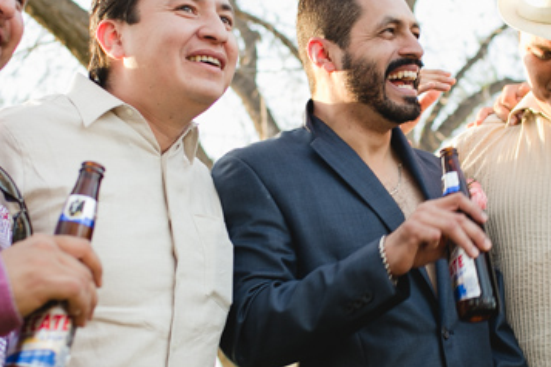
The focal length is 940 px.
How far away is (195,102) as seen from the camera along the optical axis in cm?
317

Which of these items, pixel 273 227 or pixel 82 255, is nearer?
pixel 82 255

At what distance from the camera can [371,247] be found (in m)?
2.71

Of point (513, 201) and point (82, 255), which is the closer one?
point (82, 255)

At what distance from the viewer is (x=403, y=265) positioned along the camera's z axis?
267cm

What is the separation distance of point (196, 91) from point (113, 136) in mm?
317

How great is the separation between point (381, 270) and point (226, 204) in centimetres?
74

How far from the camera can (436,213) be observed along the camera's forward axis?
8.62ft

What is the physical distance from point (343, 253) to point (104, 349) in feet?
2.79

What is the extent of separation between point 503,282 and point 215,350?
1.17 meters

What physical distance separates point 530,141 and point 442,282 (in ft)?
2.78

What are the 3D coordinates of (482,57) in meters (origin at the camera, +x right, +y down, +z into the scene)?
(2.05, -1.25, 9.22)

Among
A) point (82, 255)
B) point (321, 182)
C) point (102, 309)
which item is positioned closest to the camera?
point (82, 255)

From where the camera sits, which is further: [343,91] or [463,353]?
[343,91]

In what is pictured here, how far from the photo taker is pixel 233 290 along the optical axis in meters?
3.03

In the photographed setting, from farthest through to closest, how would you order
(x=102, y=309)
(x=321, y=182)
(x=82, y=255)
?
(x=321, y=182), (x=102, y=309), (x=82, y=255)

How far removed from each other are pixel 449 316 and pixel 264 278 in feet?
2.03

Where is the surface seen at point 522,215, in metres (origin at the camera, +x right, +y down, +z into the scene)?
(0.92, 0.12, 3.44)

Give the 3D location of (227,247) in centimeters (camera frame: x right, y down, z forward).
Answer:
(-15, 20, 304)

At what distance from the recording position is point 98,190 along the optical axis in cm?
248

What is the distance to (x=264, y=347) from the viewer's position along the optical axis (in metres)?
2.83

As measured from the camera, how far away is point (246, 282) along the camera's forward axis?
2992 mm

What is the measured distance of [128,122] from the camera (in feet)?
10.1
